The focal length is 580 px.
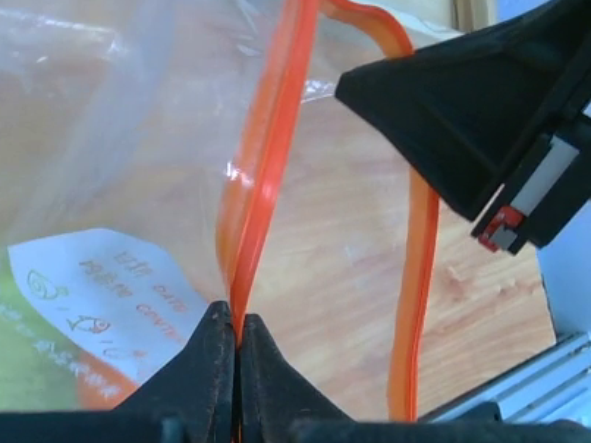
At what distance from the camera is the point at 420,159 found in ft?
0.753

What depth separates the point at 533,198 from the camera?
0.187m

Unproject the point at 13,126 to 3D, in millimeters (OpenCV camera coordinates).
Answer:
(-197, -66, 386)

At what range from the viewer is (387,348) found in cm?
56.3

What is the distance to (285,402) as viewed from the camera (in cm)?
8.4

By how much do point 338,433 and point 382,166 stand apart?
573mm

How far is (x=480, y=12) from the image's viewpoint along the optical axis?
0.662m

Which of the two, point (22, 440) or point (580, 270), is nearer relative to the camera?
point (22, 440)

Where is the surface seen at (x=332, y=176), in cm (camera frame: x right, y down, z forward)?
(3.4, -4.2, 55.5)

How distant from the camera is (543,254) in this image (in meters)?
0.798

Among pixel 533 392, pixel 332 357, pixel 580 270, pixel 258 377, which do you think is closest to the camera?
pixel 258 377

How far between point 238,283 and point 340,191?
42.2cm

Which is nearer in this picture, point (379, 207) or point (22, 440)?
point (22, 440)

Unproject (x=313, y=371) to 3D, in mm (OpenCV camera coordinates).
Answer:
(15, 134, 508)

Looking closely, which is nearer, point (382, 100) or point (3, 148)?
point (382, 100)

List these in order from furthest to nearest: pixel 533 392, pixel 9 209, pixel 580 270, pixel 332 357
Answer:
pixel 580 270
pixel 533 392
pixel 332 357
pixel 9 209

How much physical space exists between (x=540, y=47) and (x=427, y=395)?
0.470m

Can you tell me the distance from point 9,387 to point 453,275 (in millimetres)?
464

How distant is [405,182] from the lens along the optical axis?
614 mm

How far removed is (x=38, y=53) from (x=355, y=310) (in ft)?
1.144

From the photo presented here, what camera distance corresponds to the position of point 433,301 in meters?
0.611

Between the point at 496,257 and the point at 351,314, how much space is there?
232 millimetres

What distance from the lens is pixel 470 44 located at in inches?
7.82
